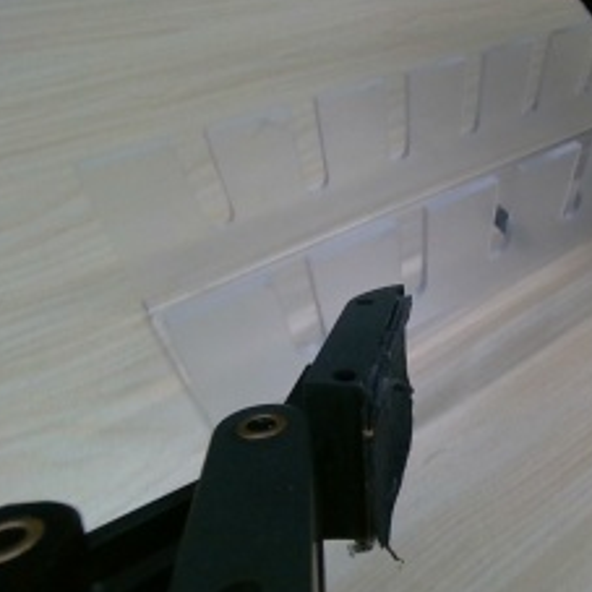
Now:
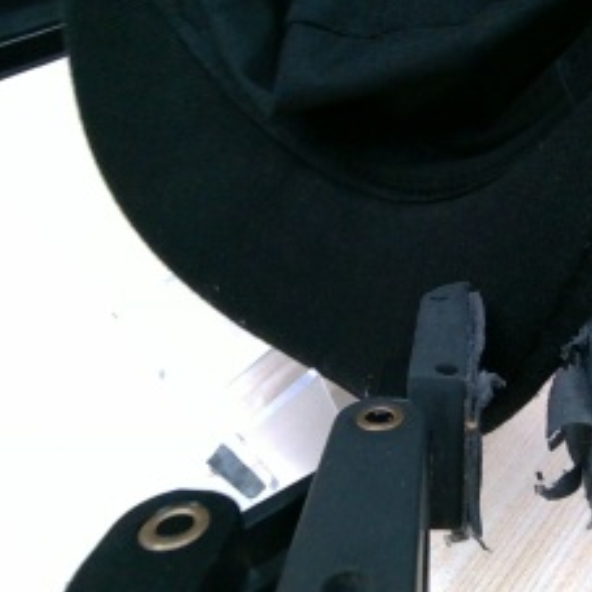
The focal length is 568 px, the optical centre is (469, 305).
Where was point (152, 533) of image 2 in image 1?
on the gripper
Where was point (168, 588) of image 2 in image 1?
on the gripper
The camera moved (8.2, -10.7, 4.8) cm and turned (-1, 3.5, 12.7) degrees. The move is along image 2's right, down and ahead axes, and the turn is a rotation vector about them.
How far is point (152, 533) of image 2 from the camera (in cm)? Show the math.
Match in image 1: it moves with the camera, so can't triangulate
Depth by eye ≈ 5.7 cm
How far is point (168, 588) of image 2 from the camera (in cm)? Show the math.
Match in image 1: it moves with the camera, so can't triangulate
Depth by eye ≈ 5.1 cm
